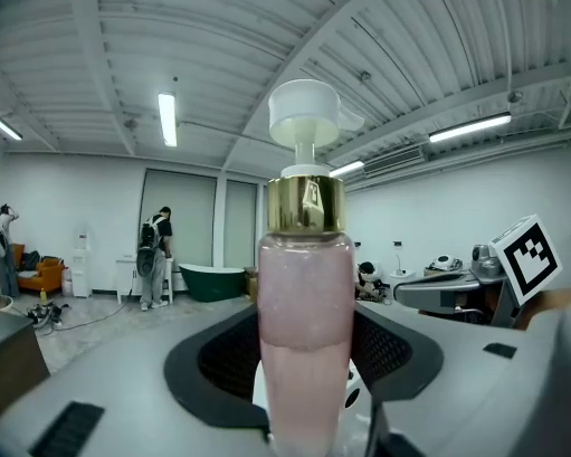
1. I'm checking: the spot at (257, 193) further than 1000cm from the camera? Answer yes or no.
No.
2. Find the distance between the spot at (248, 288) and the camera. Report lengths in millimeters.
The camera is 3317mm from the spot at (248, 288).
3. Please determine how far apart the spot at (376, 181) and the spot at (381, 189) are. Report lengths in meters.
roughly 0.389m
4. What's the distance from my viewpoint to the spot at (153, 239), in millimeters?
The camera is 2273mm from the spot at (153, 239).
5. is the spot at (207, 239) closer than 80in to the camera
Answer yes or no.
No.
